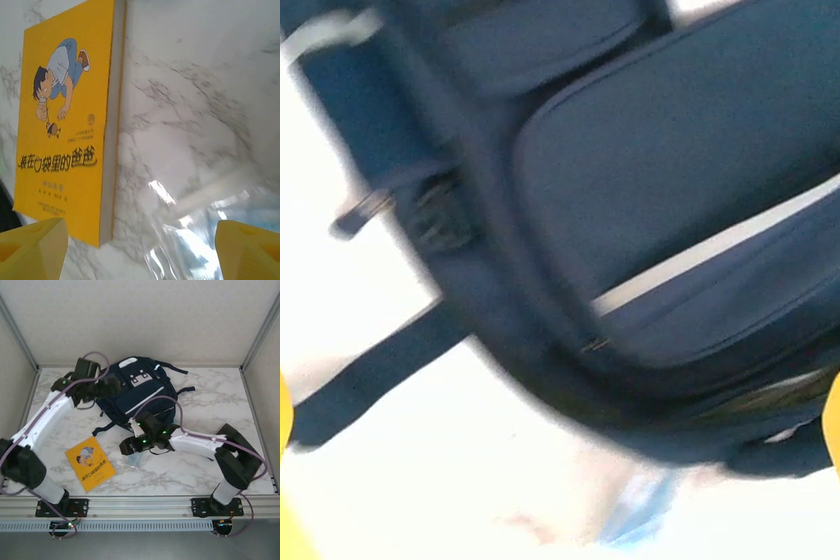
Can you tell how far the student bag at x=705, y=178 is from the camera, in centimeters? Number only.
27.9
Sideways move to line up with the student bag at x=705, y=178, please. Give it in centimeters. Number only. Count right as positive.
7.6
